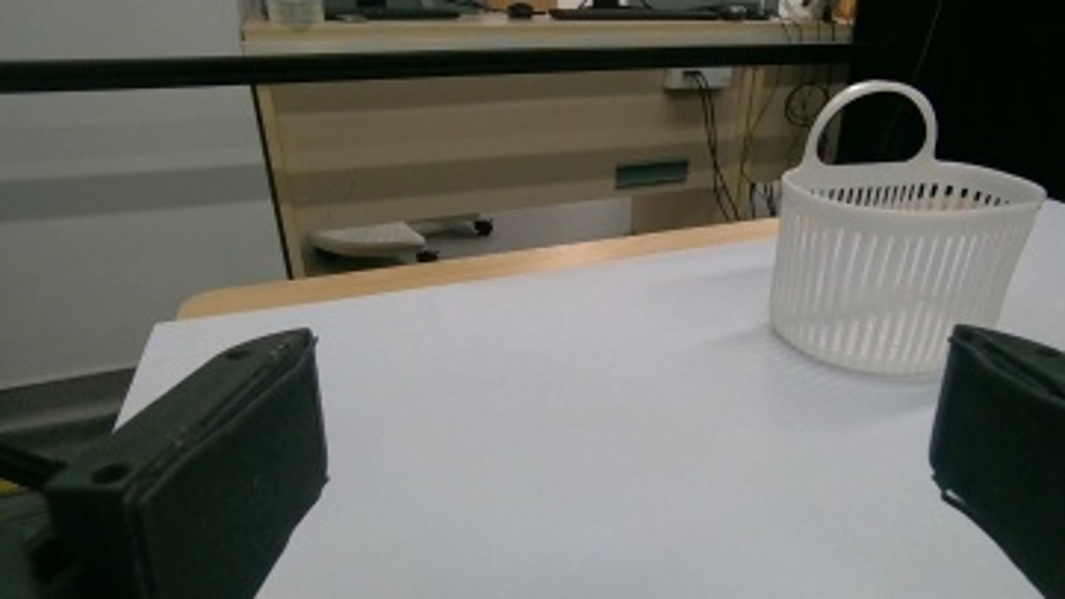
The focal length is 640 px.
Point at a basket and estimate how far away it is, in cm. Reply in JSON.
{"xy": [904, 231], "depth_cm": 30.4}
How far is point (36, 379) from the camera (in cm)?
131.1
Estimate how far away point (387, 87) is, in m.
1.336
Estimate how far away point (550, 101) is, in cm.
147.4
